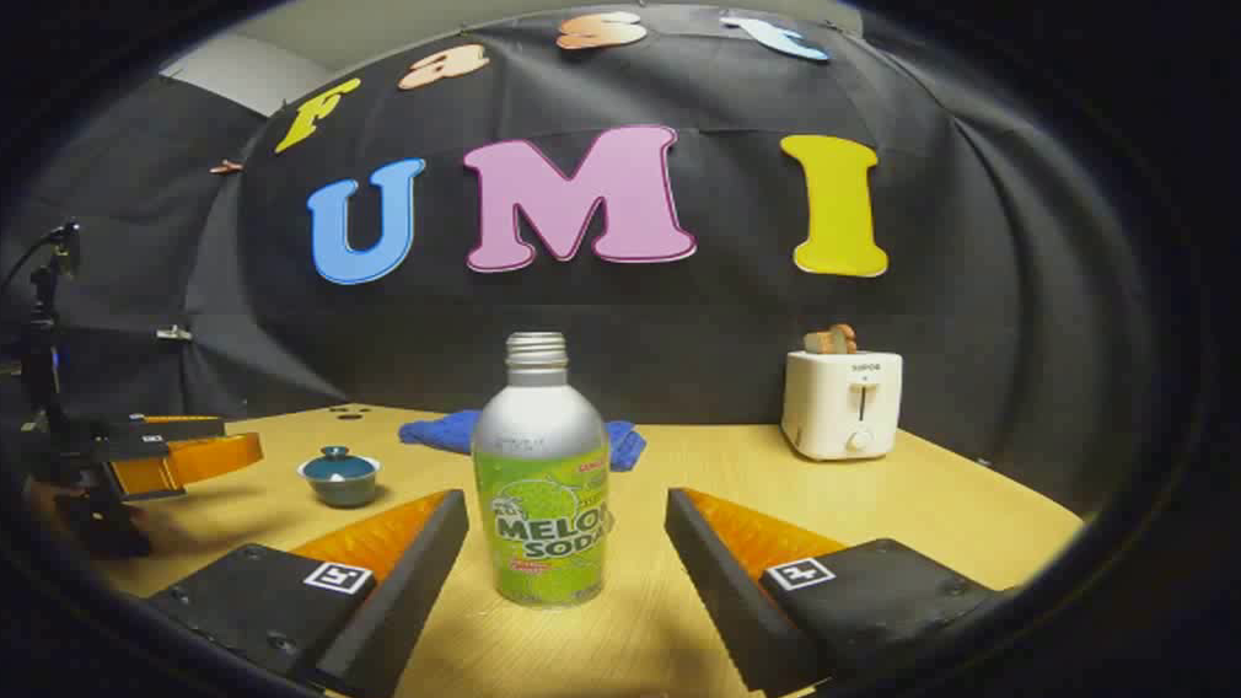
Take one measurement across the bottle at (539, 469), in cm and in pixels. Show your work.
Real size ≈ 5.9 cm
Opposite edges: (475, 471), (609, 467)
Size in pixels = √((609 - 475)² + (471 - 467)²) = 134 px
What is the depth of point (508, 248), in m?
0.581
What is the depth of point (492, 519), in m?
0.165
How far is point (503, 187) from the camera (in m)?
0.565
